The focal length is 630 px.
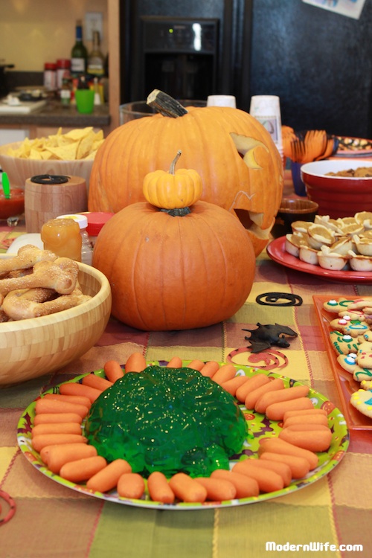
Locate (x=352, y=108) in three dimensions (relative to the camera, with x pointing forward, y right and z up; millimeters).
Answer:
(3656, 958, 979)

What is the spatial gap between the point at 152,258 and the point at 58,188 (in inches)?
17.5

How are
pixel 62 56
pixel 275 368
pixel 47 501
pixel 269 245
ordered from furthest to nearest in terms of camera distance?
1. pixel 62 56
2. pixel 269 245
3. pixel 275 368
4. pixel 47 501

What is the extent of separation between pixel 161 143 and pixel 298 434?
0.78 metres

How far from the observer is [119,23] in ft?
11.6

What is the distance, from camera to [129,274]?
1.09 m

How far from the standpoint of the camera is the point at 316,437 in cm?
72

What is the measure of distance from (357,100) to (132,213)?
9.41ft

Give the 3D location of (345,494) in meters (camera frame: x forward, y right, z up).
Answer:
(0.68, 0.17, -0.23)

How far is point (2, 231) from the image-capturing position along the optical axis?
5.44 ft

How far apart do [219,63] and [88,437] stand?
3169mm

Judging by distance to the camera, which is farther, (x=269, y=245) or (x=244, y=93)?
(x=244, y=93)

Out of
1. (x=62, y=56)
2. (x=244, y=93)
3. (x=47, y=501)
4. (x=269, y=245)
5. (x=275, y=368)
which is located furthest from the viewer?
(x=62, y=56)

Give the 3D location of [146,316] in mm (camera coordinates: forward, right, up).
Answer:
(1101, -68, -65)

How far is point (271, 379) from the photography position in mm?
870

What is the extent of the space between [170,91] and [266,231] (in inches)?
89.4

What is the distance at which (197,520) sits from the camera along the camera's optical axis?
0.63 metres

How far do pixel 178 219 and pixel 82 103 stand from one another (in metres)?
2.82

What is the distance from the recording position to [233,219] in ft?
3.83

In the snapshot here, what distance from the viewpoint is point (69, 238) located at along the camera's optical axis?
3.59 feet

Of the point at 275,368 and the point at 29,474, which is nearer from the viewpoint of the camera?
the point at 29,474

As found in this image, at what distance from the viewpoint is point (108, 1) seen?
11.4 ft

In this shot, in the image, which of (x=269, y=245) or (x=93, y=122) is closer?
(x=269, y=245)
